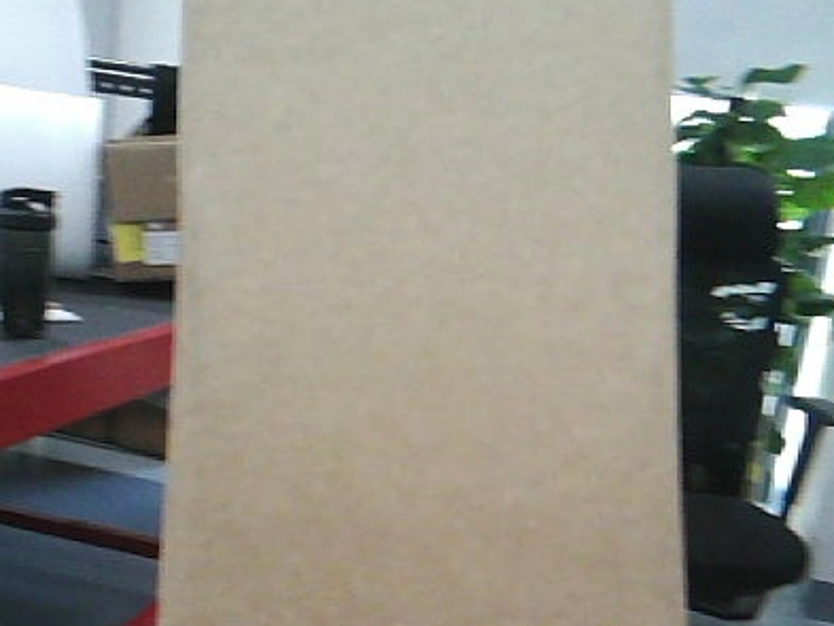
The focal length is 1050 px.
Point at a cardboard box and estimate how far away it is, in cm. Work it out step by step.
Pixel: (419, 397)
Opposite edges: (170, 481), (678, 481)
Span in pixels = 678 - 170 = 508 px
Real span ~ 4.5 cm
Depth = focal length * real span / span in pixels = 1050 * 4.5 / 508 = 9.3 cm
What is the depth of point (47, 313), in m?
1.605
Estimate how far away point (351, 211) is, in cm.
9.5
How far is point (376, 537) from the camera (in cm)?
9.2
